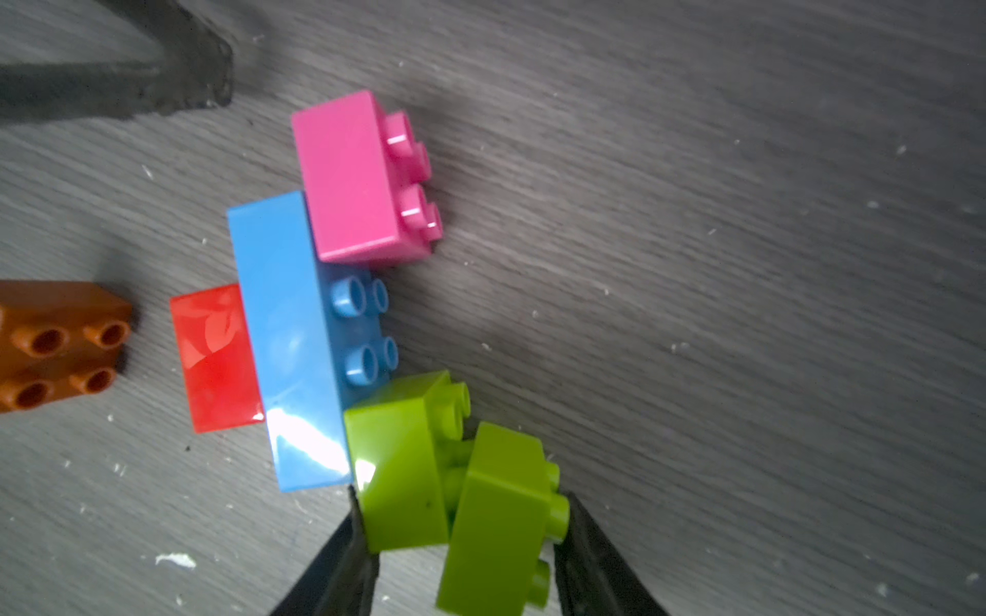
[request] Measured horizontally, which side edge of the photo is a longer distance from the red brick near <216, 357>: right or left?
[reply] right
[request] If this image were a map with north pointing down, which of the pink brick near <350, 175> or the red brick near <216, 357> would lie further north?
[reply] the red brick
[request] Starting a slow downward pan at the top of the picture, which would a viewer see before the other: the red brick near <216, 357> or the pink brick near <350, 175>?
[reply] the pink brick
